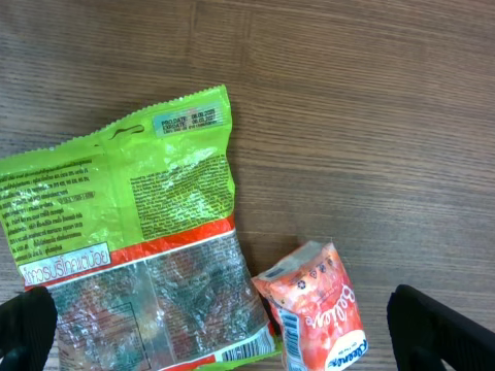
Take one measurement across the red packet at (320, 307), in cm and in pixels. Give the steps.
Real size ≈ 4.7 cm
Edges: (278, 323), (354, 295)
Size in the image = √((354 − 278)² + (323 − 295)²) = 81 px
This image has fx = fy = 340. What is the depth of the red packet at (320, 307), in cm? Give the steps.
Depth = focal length × real size ÷ size in the image = 340 × 4.7 ÷ 81 = 19.7 cm
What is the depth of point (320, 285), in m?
0.187
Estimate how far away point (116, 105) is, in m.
0.210
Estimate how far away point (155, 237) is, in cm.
18.8
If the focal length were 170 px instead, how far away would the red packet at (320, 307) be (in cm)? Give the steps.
Depth = focal length × real size ÷ size in the image = 170 × 4.7 ÷ 81 = 9.9 cm
